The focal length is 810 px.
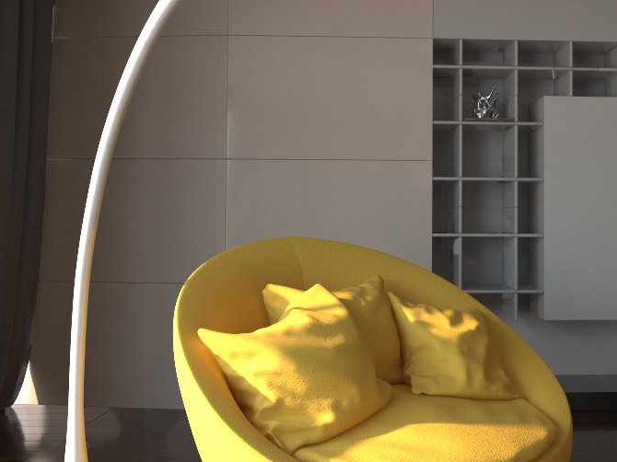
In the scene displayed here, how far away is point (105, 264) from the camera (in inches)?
186

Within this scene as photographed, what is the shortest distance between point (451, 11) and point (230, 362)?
278 cm

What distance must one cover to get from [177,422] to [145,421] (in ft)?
0.56

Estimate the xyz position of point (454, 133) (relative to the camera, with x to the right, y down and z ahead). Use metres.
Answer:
(0.86, -0.57, 4.72)

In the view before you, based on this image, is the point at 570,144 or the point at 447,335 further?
the point at 570,144

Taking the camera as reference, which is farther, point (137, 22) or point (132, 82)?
point (137, 22)

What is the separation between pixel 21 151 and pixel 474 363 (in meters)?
2.57

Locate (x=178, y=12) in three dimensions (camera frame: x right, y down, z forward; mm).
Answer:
(-731, -1237, 4609)

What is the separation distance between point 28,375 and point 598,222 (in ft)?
11.0

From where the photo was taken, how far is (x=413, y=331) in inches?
119

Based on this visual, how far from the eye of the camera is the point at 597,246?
4.51 metres

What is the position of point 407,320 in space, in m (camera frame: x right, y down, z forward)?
(0.37, 0.34, 3.06)

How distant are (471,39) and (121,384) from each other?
278cm

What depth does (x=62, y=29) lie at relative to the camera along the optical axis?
4750 millimetres

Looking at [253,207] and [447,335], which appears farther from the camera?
[253,207]

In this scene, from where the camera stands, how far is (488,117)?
4.87m

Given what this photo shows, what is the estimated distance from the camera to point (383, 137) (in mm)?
4536

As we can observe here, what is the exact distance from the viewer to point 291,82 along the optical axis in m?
4.55

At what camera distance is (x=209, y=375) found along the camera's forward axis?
97.4 inches

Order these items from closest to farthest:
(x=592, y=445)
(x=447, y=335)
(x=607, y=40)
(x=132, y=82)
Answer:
(x=132, y=82) → (x=447, y=335) → (x=592, y=445) → (x=607, y=40)

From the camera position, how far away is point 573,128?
14.7ft

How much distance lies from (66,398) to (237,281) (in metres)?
2.25

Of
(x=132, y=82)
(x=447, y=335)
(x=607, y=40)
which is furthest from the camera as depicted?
(x=607, y=40)
